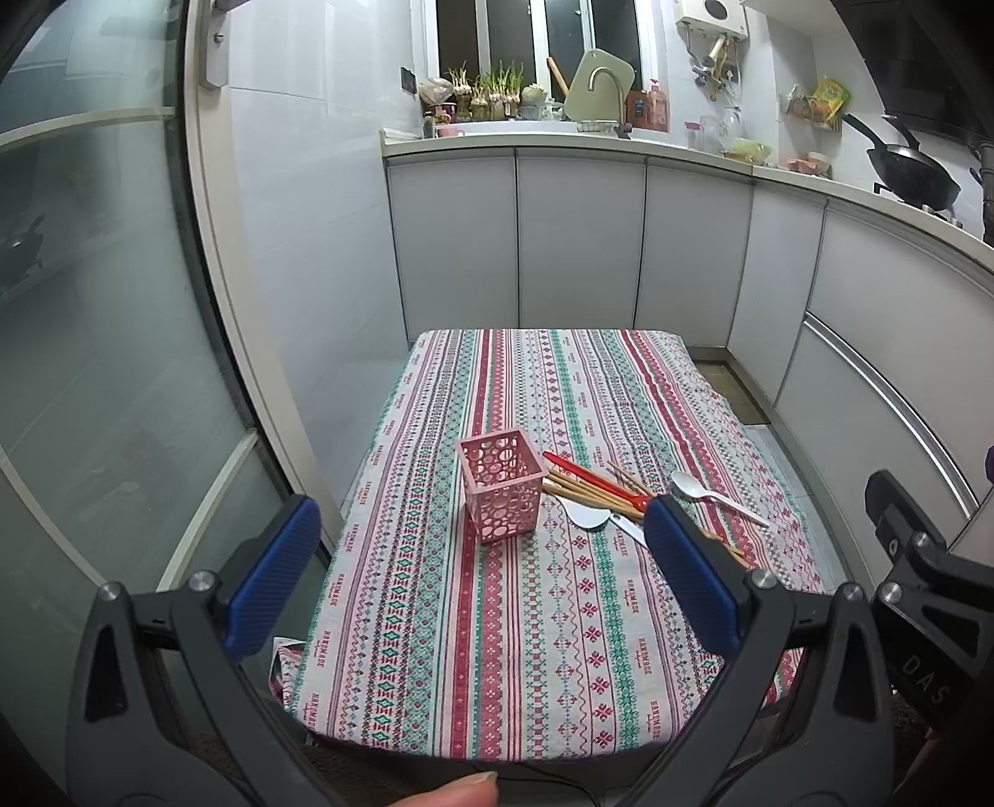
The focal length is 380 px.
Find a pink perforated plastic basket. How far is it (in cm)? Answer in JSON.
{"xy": [502, 466], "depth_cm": 42.4}
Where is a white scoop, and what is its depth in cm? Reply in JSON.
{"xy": [684, 483], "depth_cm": 46.6}
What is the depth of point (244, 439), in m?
0.396
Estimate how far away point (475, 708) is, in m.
0.262
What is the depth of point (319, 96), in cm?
57.4
